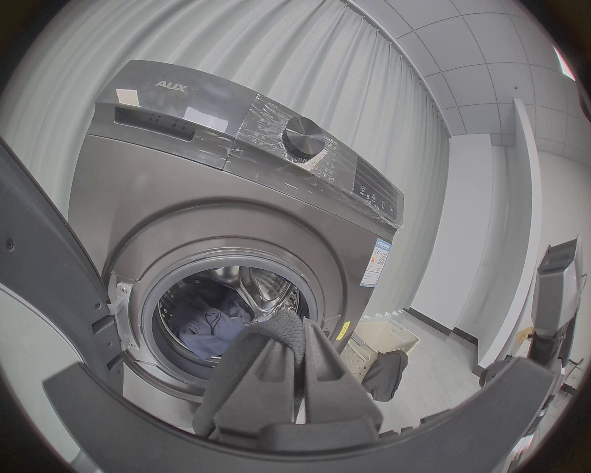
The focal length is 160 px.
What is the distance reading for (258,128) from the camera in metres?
0.171

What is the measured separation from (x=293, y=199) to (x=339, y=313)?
0.266 m

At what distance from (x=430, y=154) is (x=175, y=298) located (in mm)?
2499

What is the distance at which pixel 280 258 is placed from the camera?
0.239 m

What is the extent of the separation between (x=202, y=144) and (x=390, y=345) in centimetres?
110.7

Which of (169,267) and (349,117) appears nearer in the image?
(169,267)

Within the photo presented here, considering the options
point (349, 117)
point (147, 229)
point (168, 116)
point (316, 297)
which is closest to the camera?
point (168, 116)

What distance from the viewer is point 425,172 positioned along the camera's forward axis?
4.488 feet

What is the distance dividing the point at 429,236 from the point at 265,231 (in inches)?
91.07

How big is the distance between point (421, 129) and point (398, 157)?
0.745m

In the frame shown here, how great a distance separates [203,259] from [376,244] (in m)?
0.318

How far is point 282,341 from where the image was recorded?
0.065 m

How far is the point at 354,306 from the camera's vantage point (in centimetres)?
33.5

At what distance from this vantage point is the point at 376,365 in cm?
42.6

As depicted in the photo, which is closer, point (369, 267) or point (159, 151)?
point (159, 151)

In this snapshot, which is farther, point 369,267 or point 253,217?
point 369,267

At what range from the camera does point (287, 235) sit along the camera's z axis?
0.235 m

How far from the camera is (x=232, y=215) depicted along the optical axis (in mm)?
197

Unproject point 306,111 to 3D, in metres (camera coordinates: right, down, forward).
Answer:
(0.057, -0.665, 0.718)

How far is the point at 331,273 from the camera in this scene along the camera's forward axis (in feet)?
0.942

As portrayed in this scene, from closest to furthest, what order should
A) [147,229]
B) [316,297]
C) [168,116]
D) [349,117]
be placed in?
[168,116] → [147,229] → [316,297] → [349,117]

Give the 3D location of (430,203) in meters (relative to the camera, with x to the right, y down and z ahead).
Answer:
(1.605, -0.389, 1.533)

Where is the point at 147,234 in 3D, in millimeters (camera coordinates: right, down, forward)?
(-184, -1, 155)
